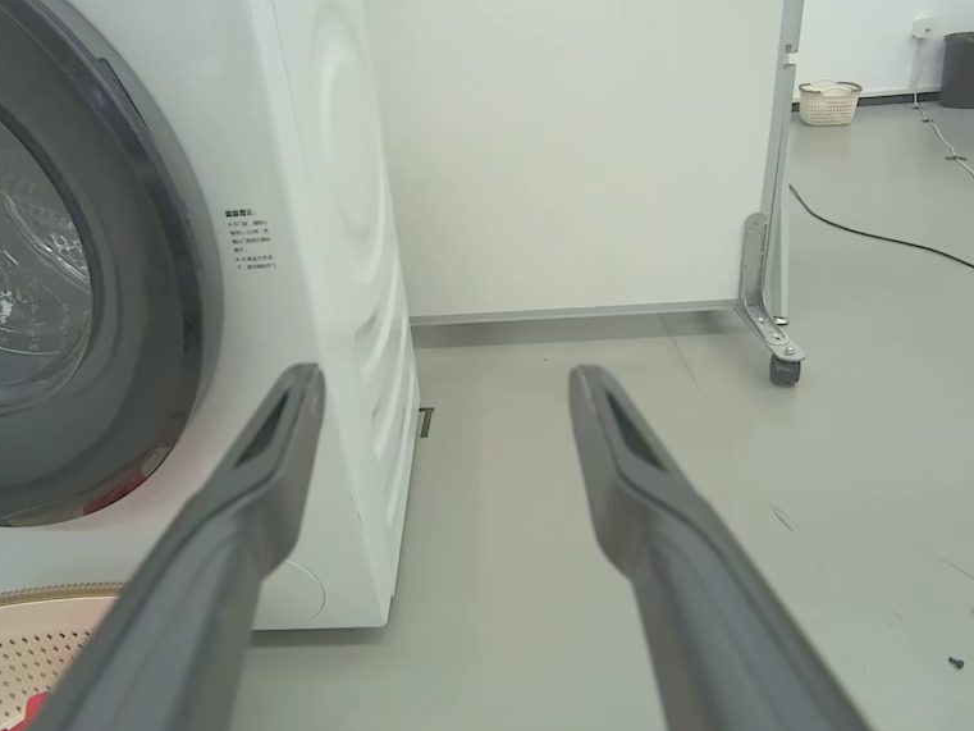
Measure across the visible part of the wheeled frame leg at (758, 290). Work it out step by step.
True size ≈ 25.9 cm
Opposite edges: (743, 232), (784, 386)
Apparent size = √((784 - 743)² + (386 - 232)²) = 159 px
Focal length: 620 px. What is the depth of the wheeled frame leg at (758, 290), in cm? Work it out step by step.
Distance from the camera = focal length · true size / apparent size = 620 · 25.9 / 159 = 101.0 cm
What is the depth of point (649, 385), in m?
1.02
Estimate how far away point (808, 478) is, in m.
0.79
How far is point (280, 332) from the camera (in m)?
0.47
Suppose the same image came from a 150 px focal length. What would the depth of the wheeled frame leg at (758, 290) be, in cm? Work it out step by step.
Distance from the camera = focal length · true size / apparent size = 150 · 25.9 / 159 = 24.4 cm
